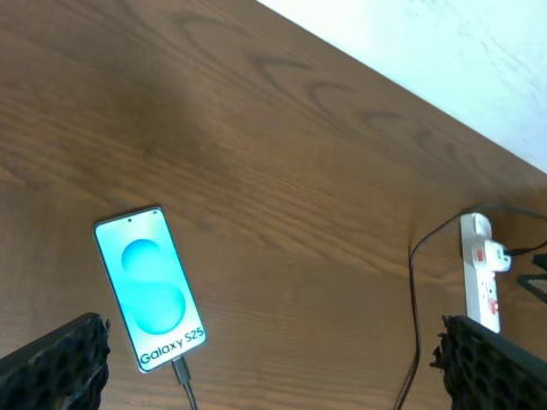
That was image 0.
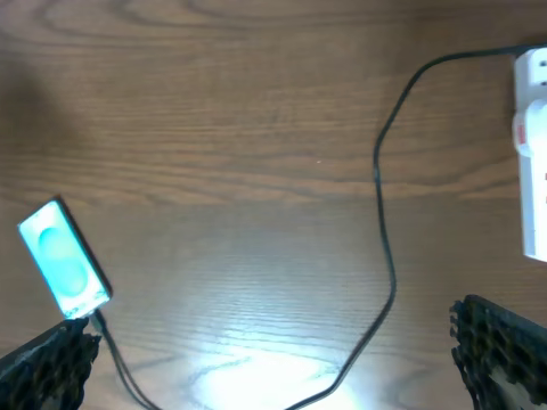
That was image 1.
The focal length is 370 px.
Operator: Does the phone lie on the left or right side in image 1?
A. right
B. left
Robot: B. left
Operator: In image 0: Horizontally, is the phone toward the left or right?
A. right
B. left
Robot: B. left
